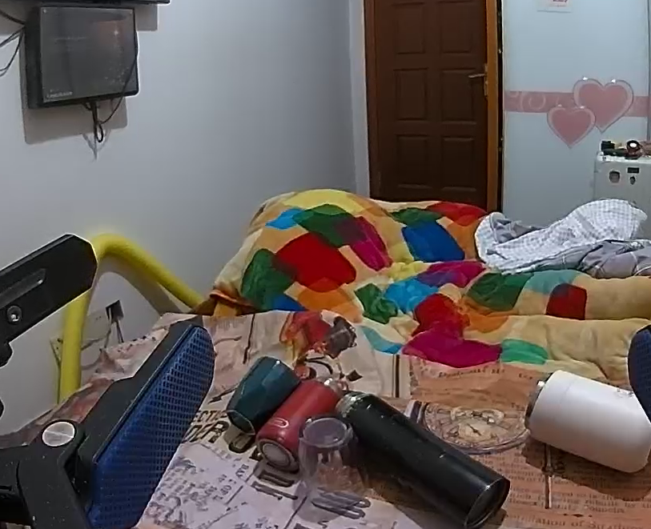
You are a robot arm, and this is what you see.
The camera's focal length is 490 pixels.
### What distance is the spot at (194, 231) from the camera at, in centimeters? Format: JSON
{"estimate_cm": 193.6}

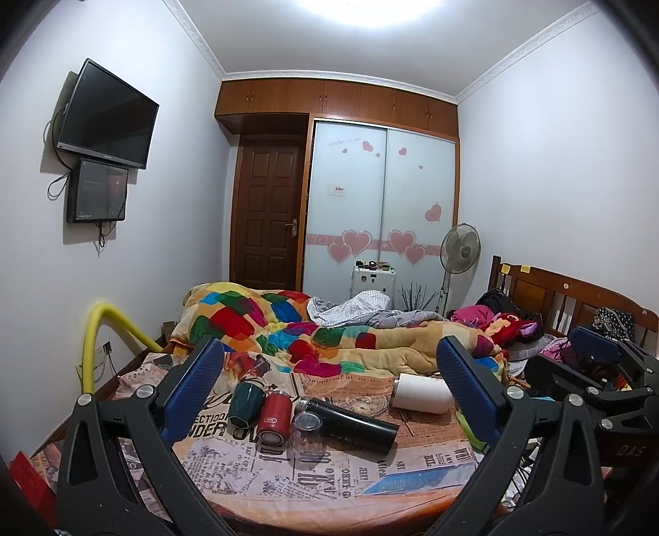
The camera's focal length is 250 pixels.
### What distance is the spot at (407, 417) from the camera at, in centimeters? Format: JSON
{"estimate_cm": 47.9}

